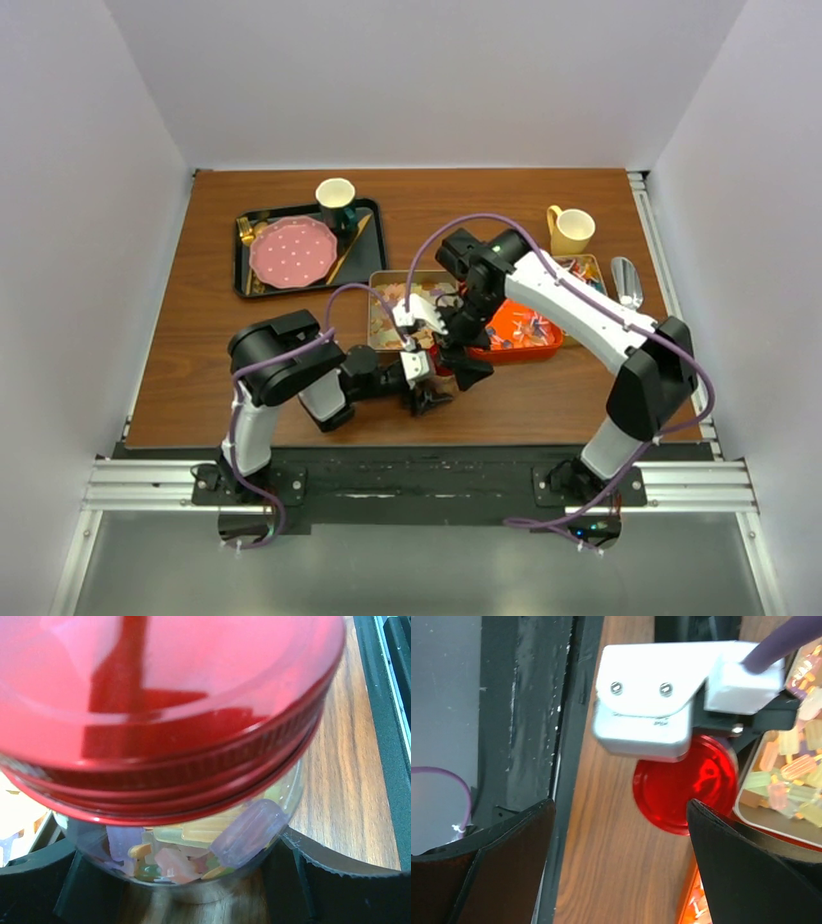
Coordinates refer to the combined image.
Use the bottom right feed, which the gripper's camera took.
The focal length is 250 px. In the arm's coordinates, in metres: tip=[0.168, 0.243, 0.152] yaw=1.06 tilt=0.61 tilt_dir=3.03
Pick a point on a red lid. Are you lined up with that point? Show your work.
Red lid: at (681, 790)
Going straight down, the gripper lands at: (654, 750)
Gap right in the picture ~ 0.035 m
Gap up in the picture ~ 0.009 m (as if seen from straight overhead; perspective puts the point's pixel below the landing spot)
Picture right, in the arm's axes = (cos(yaw), sin(yaw)) = (cos(1.06), sin(1.06)) = (0.489, 0.872)
Picture up, in the arm's axes = (-sin(yaw), cos(yaw)) = (-0.872, 0.489)
Move = gap right * picture right + gap up * picture up = 0.035 * (0.489, 0.872) + 0.009 * (-0.872, 0.489) = (0.009, 0.035) m
Target = tip + move = (0.168, 0.243) + (0.009, 0.035) = (0.177, 0.278) m
Distance to move = sqrt(0.009**2 + 0.035**2) = 0.036 m
Lined up (within 0.02 m)? 0.036 >= 0.02, so no
